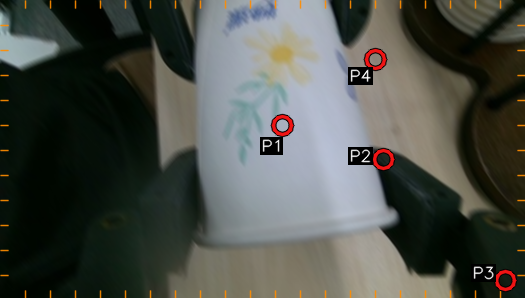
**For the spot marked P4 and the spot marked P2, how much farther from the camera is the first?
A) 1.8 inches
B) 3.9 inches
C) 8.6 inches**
B

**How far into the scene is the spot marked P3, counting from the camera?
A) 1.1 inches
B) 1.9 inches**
B

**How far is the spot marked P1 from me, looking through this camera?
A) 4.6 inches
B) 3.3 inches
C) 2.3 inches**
C

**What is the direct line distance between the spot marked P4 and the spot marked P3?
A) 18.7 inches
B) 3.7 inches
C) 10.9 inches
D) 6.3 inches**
D

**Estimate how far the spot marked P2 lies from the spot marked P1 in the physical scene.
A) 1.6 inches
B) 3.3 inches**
A

